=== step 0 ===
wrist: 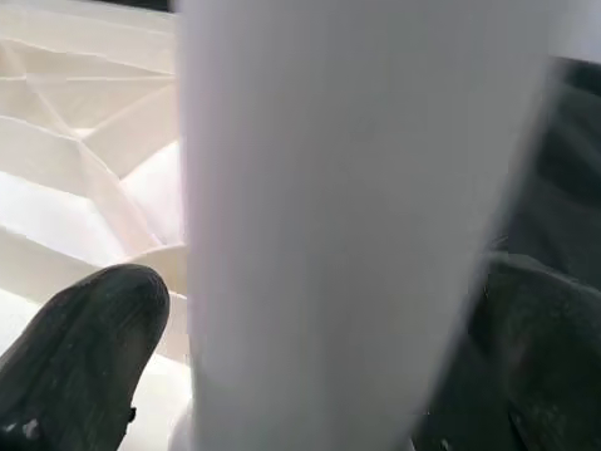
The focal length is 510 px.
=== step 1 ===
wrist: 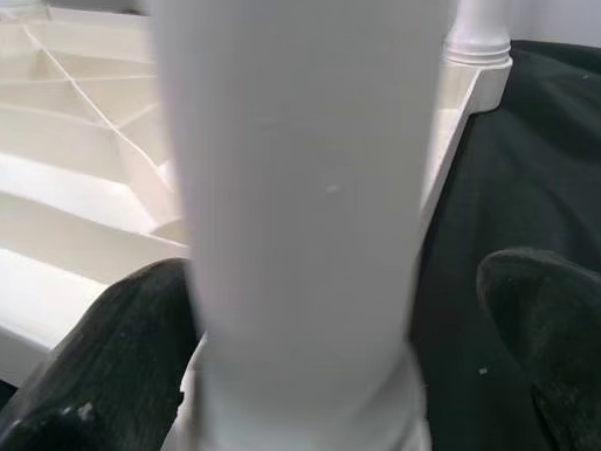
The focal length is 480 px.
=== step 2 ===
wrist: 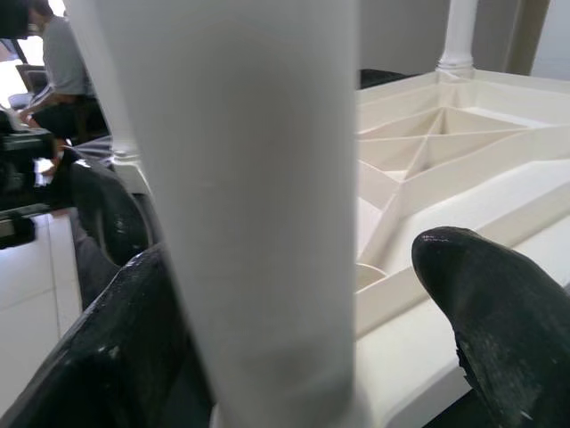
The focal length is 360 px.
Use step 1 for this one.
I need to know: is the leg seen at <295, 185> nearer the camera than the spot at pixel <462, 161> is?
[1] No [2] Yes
[2] Yes
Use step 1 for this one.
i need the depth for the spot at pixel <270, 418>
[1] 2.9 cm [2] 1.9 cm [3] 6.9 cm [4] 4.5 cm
[3] 6.9 cm
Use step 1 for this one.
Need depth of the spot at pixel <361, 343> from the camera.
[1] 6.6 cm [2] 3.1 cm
[1] 6.6 cm
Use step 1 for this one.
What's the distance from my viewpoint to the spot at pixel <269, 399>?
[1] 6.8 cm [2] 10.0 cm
[1] 6.8 cm
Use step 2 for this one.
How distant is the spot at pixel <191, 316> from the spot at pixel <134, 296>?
1.2 cm.
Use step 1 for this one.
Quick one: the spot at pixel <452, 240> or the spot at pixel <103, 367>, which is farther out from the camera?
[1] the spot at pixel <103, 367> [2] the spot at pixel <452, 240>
[2] the spot at pixel <452, 240>
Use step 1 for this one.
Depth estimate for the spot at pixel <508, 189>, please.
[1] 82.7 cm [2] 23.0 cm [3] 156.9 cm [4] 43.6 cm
[2] 23.0 cm
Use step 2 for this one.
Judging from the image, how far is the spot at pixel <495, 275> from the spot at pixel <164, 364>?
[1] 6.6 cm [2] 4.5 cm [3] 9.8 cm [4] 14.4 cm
[1] 6.6 cm
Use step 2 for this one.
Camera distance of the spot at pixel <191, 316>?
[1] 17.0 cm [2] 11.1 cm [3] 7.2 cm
[3] 7.2 cm
